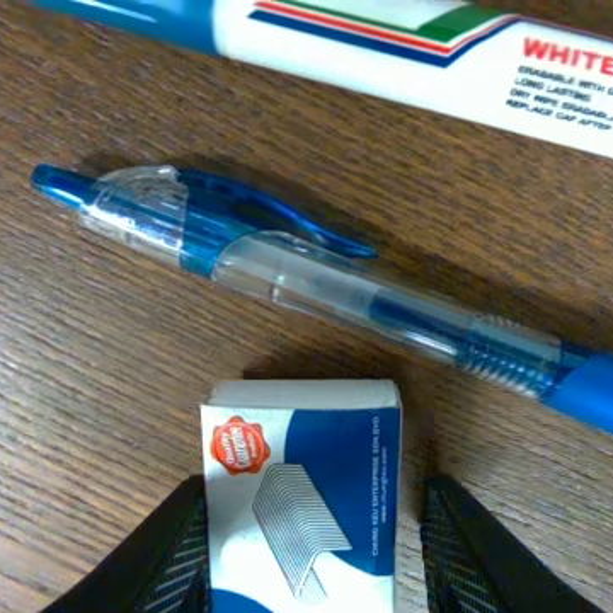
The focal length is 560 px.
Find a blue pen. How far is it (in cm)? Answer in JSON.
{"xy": [428, 314], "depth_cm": 8.7}
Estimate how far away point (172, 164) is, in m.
0.096
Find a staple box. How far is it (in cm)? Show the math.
Pixel: (300, 486)
Edge pixels: (206, 496), (397, 496)
Size in pixels = 397 - 206 = 191 px
Real size: about 2.9 cm
Depth = focal length * real size / size in pixels = 560 * 2.9 / 191 = 8.5 cm
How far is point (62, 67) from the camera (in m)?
0.095
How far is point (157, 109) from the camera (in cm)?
9.4
